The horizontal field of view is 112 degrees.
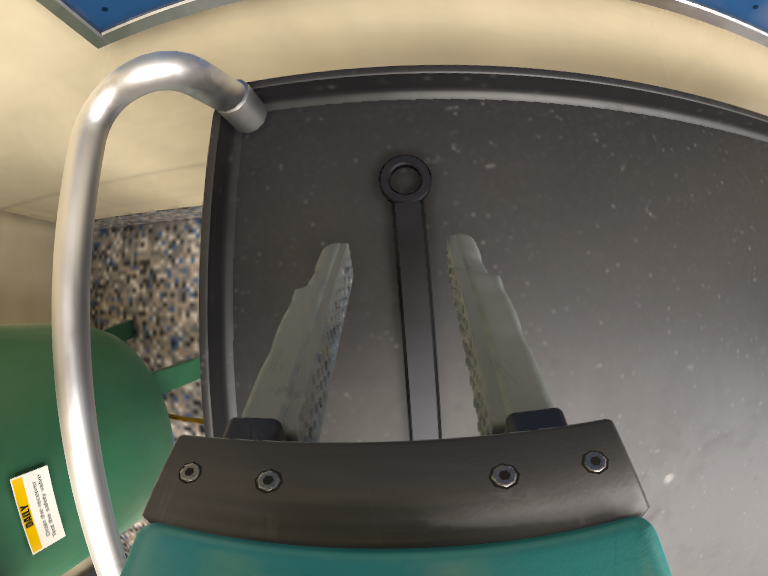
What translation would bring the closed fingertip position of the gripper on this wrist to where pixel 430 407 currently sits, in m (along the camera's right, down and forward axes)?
(0.019, 0.078, 0.039)

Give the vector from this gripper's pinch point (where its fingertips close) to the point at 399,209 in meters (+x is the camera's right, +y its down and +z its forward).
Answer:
(0.002, -0.030, 0.046)

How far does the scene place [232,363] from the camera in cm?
22.6

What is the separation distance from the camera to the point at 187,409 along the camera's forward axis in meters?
1.113

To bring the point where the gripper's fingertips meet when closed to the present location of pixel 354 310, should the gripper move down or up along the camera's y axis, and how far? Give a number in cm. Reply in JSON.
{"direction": "down", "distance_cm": 2.6}

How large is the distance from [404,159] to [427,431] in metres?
0.152

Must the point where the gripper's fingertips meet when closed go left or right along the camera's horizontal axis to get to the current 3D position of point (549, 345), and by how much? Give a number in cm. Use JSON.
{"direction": "right", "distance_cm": 8.8}

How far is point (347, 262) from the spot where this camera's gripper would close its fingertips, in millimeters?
24

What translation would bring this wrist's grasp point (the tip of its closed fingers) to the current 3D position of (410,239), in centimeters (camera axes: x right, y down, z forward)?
(0.8, -1.3, 4.5)

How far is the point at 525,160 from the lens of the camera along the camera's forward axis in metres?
0.216

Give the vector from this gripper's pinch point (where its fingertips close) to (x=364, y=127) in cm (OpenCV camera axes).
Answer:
(-1.8, -8.4, 5.8)

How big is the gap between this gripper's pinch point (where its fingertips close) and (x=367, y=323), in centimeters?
6.4

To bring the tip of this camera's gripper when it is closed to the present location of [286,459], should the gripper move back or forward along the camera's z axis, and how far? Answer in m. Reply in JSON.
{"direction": "back", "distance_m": 0.108}

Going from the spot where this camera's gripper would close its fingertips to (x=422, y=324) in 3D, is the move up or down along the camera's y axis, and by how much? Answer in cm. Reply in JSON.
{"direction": "down", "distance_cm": 3.3}

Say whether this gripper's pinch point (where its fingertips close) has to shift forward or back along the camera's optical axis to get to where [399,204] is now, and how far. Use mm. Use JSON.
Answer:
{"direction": "forward", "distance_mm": 46}

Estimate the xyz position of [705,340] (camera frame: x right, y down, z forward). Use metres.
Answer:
(0.213, 0.035, 0.199)

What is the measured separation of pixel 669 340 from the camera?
0.664ft

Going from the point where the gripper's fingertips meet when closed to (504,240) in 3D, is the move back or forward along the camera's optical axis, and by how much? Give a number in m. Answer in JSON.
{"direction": "forward", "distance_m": 0.048}
